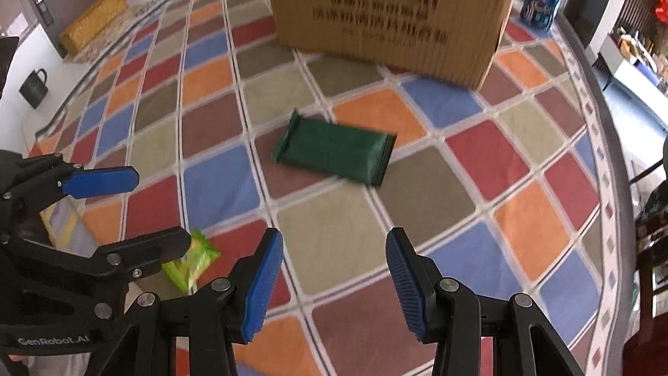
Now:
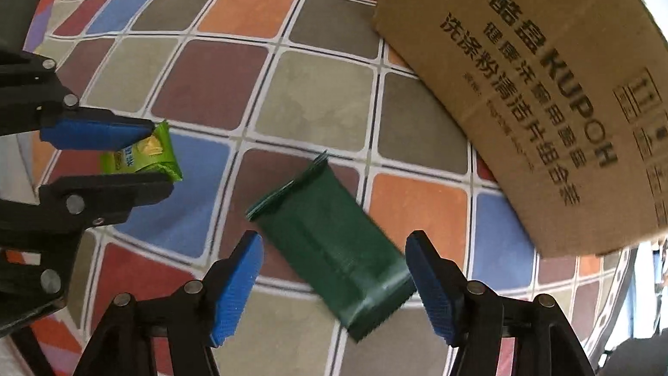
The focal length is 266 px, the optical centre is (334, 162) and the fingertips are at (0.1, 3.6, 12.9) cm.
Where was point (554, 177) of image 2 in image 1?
[424, 37]
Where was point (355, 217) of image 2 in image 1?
[332, 128]
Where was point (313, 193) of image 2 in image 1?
[302, 130]
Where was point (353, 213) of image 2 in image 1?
[330, 127]
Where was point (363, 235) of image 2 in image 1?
[342, 133]
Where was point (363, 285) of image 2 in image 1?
[361, 154]
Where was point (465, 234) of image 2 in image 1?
[407, 108]
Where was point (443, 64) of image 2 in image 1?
[329, 35]
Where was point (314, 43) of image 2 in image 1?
[256, 73]
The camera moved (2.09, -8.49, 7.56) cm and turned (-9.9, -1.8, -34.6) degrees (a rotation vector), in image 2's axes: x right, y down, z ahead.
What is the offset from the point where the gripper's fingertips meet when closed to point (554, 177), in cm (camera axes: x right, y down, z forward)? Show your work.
Same point in image 1: (424, 37)
Lens distortion: too large to triangulate
Depth by eye ≈ 11.2 cm
Right of the camera ≈ 12.5 cm
Down from the camera ≈ 0.8 cm
Offset = (right, down, depth) - fingertips = (12.5, 0.8, 11.2) - (0.1, 3.6, 12.9) = (12.4, -2.8, -1.7) cm
Would closing now pinch that exact spot? no
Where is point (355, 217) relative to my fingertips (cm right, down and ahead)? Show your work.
Same point in image 1: (332, 128)
Lens distortion: small
With the camera's turn undone = (332, 128) rotated by (9.9, 1.8, 34.6) degrees = (374, 90)
Parallax in y = 90 - 217 = -127 px
Pixels from centre = 90 - 162 = -72 px
Depth = (focal length * move down - pixels from centre * move ahead) / parallax = (266 * (-8.49) - (-72) * 7.56) / (-127) = (-2258.34 - (-544.32)) / (-127) = -1714.02 / (-127) = 13.5 cm
Right of the camera = (x - centre x) * depth / focal length = (355 - 334) * 13.5 / 266 = 1.1 cm
Down from the camera = (y - centre y) * depth / focal length = (217 - 162) * 13.5 / 266 = 2.8 cm
Offset = (right, down, depth) - fingertips = (1.1, 2.8, 13.5) - (0.1, 3.6, 12.9) = (1.0, -0.8, 0.6) cm
Would closing now pinch that exact spot? maybe
